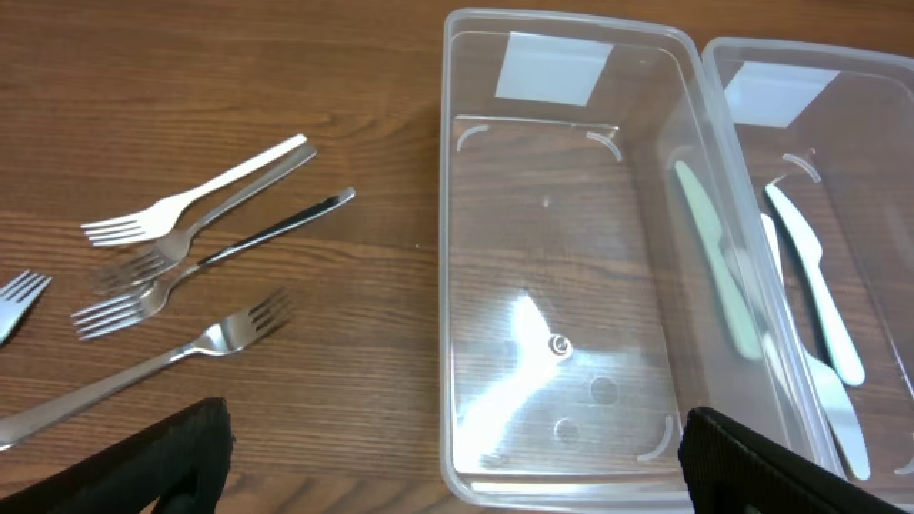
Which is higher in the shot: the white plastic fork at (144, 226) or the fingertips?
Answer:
the white plastic fork at (144, 226)
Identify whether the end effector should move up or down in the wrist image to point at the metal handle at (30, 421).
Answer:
down
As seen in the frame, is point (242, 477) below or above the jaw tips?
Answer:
below
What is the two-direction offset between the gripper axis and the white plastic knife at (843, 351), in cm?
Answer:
right: 28.6cm, down: 14.0cm
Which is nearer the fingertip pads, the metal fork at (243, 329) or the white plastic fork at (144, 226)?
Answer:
the metal fork
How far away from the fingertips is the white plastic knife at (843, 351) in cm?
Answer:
37.9cm
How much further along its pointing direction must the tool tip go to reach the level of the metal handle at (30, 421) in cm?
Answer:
13.1cm
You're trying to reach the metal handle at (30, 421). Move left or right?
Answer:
left
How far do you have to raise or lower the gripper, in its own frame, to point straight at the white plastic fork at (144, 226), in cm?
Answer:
down: 5.3cm
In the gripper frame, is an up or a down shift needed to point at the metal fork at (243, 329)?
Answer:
down
